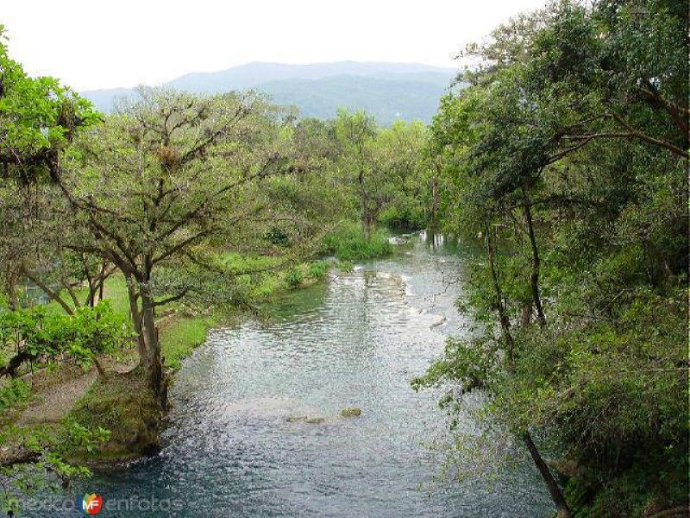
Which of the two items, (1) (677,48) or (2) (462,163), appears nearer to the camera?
(1) (677,48)

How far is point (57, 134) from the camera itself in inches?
436

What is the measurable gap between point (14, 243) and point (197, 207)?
24.0 feet

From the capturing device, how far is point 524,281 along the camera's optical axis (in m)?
19.2

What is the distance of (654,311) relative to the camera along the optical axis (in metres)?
12.0

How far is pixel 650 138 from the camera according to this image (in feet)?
43.4

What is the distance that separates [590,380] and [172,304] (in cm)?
3541

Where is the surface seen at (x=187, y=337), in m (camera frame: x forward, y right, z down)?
(36.41, -9.72, 4.87)

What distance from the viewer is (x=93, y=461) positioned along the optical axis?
2167cm

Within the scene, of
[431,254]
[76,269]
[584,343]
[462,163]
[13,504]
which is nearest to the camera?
[13,504]

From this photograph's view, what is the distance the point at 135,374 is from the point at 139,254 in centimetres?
530

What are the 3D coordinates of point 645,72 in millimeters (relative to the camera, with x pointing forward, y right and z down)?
(13070, 6665, -4140)

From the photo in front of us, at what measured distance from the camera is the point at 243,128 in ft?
77.9

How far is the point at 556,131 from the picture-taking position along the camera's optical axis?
45.6 feet

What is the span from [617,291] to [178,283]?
15.4 meters

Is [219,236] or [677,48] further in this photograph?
[219,236]

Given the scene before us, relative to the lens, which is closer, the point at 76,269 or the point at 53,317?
the point at 53,317

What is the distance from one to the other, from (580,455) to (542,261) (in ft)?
20.2

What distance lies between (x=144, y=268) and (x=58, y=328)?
538 inches

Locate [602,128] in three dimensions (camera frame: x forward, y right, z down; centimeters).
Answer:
(1602, 699, -355)

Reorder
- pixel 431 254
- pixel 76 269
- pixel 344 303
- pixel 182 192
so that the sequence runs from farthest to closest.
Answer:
pixel 431 254, pixel 344 303, pixel 76 269, pixel 182 192

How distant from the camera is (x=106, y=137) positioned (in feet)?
71.7

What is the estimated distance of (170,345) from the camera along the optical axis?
114 ft
